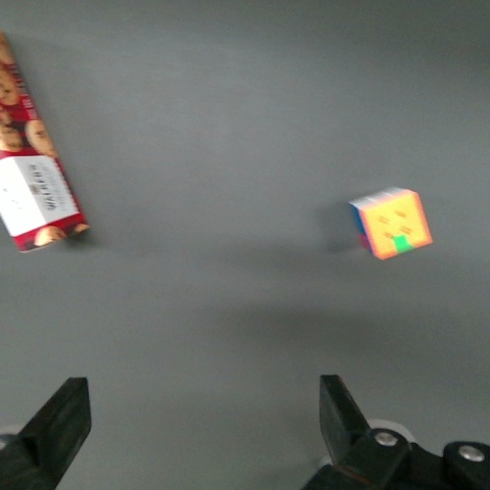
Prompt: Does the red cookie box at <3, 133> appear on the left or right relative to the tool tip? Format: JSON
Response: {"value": "left"}

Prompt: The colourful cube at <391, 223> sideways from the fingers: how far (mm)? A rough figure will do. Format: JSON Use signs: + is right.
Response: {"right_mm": 177}

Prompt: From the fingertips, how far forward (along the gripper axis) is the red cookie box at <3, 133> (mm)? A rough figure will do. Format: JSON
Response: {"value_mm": 223}

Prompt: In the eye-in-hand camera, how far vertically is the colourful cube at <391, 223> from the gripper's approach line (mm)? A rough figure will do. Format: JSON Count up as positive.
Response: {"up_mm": 40}

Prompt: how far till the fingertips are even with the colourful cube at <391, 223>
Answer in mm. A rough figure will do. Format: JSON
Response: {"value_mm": 247}

